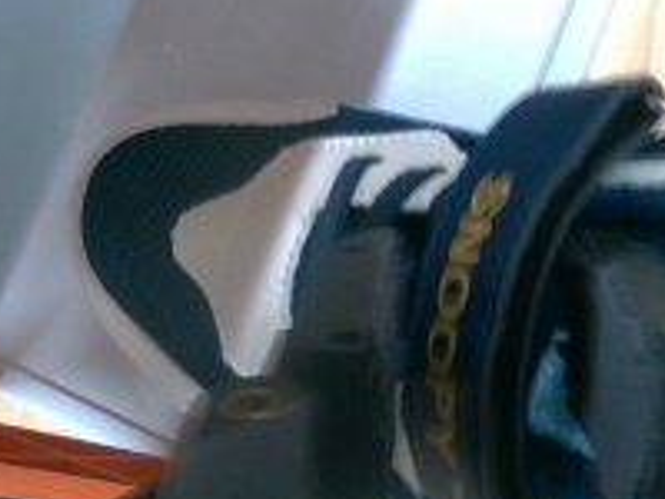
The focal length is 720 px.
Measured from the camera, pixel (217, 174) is 19.9 centimeters away.
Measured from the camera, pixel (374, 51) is 22.3 centimeters away.
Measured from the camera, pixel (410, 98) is 21.5 centimeters away.
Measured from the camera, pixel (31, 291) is 24.3 centimeters away.
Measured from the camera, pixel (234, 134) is 19.4 centimeters away.
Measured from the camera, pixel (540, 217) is 9.8 centimeters away.
